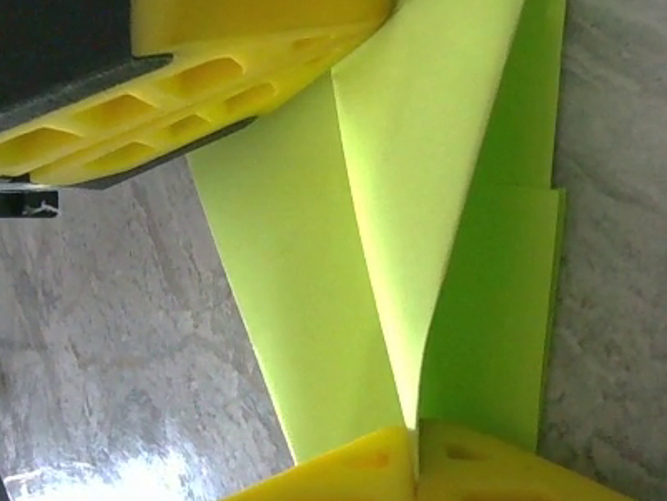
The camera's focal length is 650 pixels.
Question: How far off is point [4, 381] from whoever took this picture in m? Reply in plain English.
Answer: 0.265 m.

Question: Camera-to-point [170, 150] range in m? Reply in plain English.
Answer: Around 0.120 m.

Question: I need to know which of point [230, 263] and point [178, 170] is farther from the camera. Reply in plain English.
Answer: Point [178, 170] is further away.

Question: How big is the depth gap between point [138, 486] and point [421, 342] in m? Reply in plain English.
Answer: Roughly 0.085 m farther from the camera.

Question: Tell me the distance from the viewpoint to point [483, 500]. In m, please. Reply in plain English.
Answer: Close to 0.072 m.

